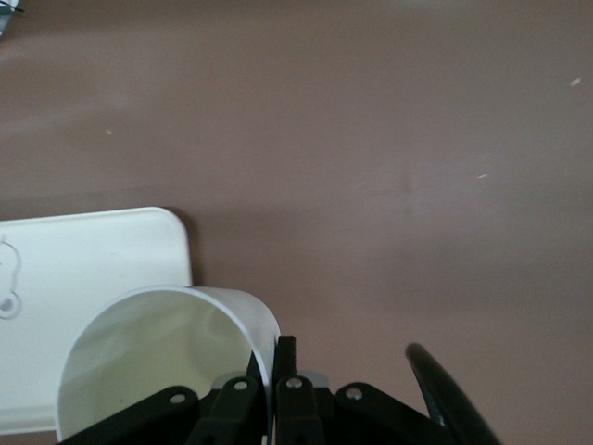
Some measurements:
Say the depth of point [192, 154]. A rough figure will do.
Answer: I'd estimate 0.37 m.
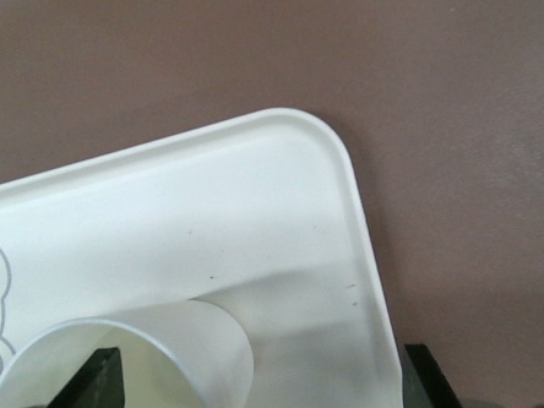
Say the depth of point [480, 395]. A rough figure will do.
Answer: I'd estimate 0.20 m.
